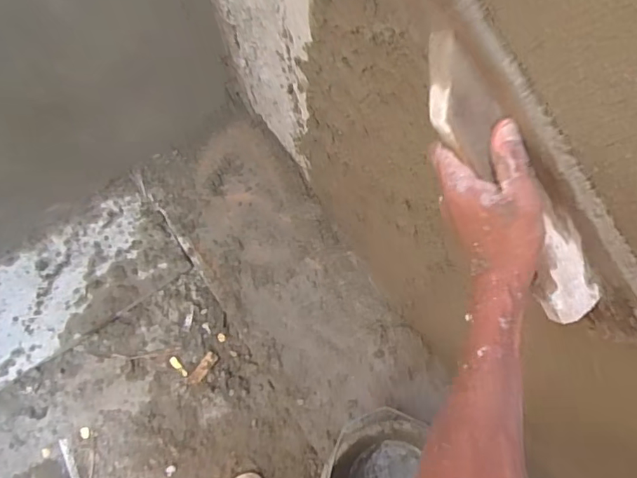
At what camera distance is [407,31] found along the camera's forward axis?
47.2 cm

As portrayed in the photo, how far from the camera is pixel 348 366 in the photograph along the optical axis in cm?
129.3

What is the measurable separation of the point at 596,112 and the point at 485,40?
0.103 m

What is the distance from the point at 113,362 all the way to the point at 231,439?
35.1 centimetres

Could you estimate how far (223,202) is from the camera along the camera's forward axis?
142.7cm

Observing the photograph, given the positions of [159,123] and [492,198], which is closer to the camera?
[492,198]

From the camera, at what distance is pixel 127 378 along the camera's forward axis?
53.72 inches

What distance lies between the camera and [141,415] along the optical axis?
1.346m

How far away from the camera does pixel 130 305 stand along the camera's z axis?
4.638ft

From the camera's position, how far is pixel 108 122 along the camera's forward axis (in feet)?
4.830

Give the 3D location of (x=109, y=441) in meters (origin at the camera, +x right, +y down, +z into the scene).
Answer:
(-0.494, 0.474, 1.329)

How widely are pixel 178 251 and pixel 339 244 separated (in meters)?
0.437

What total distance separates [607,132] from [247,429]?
1162mm

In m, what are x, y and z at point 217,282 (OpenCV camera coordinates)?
(-0.258, 0.105, 1.375)

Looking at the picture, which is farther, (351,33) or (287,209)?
(287,209)

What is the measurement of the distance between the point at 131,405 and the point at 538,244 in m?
1.194

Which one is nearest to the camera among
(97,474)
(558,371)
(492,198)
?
(492,198)

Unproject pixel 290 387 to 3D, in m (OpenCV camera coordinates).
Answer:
(-0.064, 0.344, 1.295)

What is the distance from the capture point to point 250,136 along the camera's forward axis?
1.446 meters

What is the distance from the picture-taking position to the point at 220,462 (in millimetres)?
1313

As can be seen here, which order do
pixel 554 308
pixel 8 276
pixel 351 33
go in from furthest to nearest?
pixel 8 276 → pixel 351 33 → pixel 554 308

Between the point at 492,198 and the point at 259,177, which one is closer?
the point at 492,198

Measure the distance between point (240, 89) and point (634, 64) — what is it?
121.9 cm
